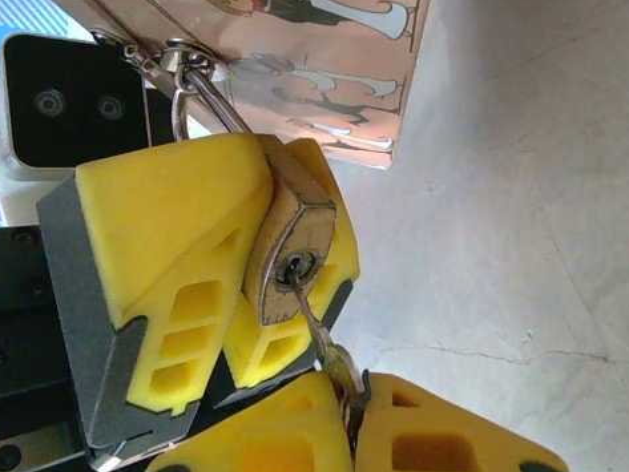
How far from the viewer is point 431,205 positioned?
26.8 centimetres

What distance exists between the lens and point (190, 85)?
0.14 metres

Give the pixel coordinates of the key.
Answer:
(321, 335)

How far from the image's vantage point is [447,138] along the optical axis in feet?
0.84

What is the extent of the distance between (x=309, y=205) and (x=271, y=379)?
65mm

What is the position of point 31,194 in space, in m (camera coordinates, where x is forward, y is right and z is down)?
(0.165, -0.087, -0.013)

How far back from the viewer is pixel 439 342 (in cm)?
25.7

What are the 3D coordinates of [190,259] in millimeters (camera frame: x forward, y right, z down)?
(94, -22, 4)

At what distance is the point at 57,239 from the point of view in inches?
4.54

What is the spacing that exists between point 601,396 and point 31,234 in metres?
0.18

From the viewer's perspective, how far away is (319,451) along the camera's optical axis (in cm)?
6.9

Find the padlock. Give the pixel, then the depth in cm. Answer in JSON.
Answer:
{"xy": [294, 238], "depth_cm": 9.6}

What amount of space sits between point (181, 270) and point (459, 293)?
17.4cm

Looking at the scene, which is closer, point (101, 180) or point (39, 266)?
point (101, 180)

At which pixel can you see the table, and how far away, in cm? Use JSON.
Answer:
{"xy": [616, 222], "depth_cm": 16.1}

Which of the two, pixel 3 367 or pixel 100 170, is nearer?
pixel 100 170

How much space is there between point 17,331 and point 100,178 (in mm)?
61

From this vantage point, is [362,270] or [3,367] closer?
[3,367]

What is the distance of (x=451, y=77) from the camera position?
25.5cm

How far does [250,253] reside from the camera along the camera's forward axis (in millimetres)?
102
